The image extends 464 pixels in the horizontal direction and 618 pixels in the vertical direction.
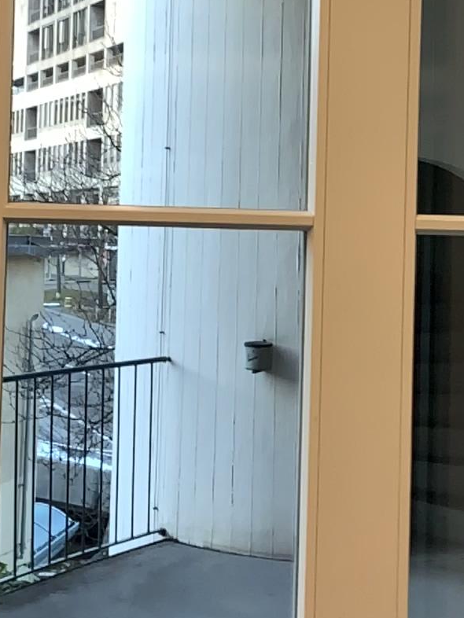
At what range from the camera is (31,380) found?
3.88m

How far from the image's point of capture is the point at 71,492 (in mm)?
3954

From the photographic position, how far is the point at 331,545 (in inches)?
75.7

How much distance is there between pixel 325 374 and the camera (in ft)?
6.36

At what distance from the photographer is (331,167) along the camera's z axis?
6.31 ft

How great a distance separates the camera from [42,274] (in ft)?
12.9

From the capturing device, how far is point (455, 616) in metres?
3.96

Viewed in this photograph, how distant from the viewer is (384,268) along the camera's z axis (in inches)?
75.8

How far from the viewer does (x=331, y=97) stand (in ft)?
6.35
